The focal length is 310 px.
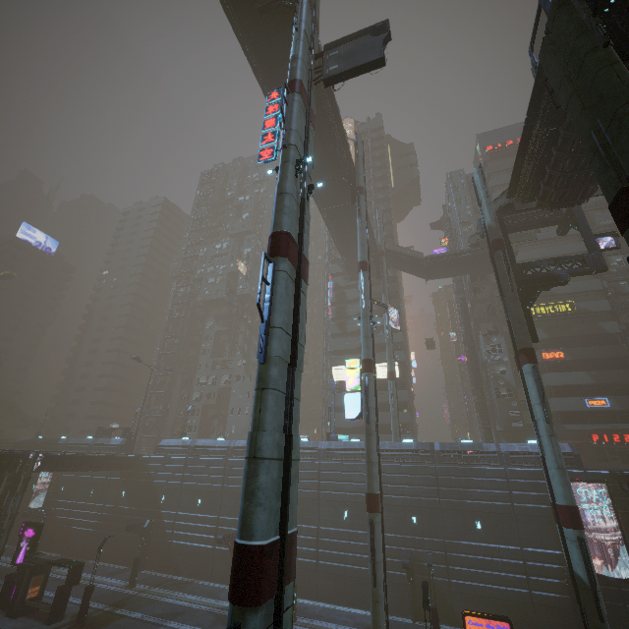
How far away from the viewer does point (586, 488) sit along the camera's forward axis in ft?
86.5

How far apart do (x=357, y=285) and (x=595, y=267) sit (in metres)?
36.4

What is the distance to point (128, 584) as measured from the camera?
32188 millimetres

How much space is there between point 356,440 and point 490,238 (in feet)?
82.1

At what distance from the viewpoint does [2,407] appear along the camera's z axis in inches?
2702

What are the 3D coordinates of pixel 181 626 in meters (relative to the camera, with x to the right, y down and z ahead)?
(-10.37, 24.31, 24.50)

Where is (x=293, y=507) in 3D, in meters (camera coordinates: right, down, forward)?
(-0.59, 5.43, 8.84)

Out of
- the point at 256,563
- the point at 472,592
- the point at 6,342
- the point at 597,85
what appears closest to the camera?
the point at 256,563

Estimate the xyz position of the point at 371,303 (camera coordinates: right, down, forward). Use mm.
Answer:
(4863, -973, 27062)

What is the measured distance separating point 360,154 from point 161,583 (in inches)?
1954

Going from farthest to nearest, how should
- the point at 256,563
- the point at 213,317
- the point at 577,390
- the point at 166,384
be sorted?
1. the point at 213,317
2. the point at 166,384
3. the point at 577,390
4. the point at 256,563

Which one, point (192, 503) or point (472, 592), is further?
point (192, 503)

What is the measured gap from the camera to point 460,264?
4528 centimetres

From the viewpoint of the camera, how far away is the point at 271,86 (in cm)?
2720

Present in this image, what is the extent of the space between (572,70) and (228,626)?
724 inches

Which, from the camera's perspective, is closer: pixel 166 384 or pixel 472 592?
pixel 472 592

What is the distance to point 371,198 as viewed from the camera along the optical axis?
62625 millimetres

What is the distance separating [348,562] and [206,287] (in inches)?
2153

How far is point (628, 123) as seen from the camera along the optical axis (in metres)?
8.36

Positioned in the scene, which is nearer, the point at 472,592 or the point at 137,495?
the point at 472,592

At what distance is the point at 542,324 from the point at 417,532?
3046cm

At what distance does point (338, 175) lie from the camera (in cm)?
3459

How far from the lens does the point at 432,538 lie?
1131 inches
